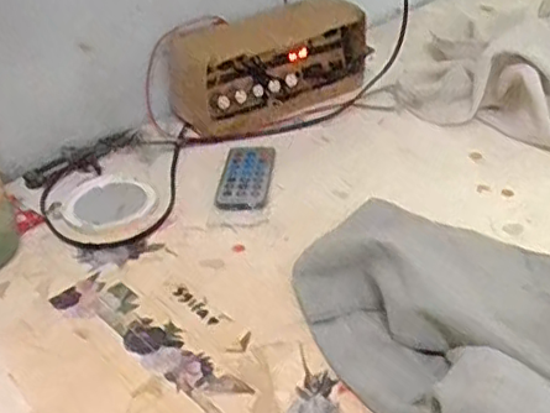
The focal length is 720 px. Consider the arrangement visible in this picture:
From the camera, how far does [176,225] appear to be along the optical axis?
0.536m

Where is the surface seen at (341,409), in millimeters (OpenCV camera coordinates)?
(36, 111, 389)

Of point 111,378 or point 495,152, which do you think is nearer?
point 111,378

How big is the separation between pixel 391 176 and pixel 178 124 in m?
0.205

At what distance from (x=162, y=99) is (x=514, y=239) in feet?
1.111

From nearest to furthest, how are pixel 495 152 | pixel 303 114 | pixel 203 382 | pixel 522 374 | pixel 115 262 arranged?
1. pixel 522 374
2. pixel 203 382
3. pixel 115 262
4. pixel 495 152
5. pixel 303 114

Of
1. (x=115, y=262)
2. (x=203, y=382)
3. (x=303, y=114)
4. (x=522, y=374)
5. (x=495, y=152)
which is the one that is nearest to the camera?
(x=522, y=374)

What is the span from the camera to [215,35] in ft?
2.154

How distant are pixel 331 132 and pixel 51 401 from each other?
13.48 inches

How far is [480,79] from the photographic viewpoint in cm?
62.9

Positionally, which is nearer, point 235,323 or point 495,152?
point 235,323

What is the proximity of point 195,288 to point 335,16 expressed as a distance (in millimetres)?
339

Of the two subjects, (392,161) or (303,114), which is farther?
(303,114)

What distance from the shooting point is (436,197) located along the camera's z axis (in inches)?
21.70

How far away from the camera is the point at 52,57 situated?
602 millimetres

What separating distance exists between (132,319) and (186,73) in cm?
26.9

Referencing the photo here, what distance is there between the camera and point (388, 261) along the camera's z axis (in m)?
0.441

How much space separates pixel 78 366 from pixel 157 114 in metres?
0.291

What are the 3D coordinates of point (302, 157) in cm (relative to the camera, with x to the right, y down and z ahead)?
(2.3, -4.1, 59.8)

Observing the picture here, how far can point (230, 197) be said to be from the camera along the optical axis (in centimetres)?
55.3

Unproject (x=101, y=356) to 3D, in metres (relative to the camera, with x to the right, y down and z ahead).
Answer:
(-0.105, 0.091, 0.432)

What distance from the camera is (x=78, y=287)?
489mm

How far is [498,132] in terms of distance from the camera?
0.616m
